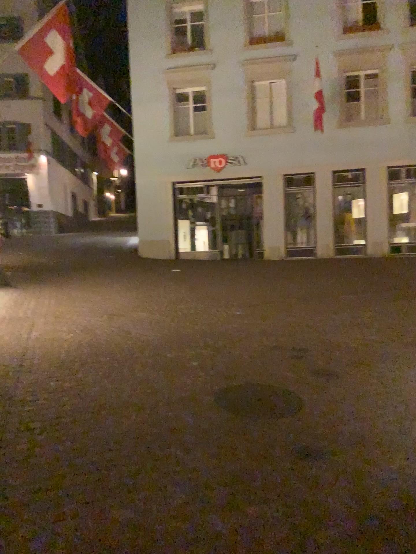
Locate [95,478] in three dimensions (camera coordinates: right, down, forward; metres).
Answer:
(-0.64, 1.18, 2.63)

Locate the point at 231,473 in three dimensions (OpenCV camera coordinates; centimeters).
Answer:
(14, 118, 267)

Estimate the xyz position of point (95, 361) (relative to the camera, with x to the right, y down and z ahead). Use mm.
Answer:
(-1126, 913, 4652)

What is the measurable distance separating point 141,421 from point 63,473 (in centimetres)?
76

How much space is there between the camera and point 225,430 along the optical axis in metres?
3.21

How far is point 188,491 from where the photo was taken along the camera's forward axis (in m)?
2.51

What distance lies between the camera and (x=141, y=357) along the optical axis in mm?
4801

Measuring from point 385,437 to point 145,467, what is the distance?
5.32 feet

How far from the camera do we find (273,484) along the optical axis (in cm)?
256

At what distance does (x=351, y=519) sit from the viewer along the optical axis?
2262 mm

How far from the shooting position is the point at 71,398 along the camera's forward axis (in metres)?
3.75

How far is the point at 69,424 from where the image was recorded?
329 cm

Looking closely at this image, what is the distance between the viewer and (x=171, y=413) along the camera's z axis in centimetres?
348

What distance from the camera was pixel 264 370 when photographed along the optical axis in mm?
4395

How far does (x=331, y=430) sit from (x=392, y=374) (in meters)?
1.32
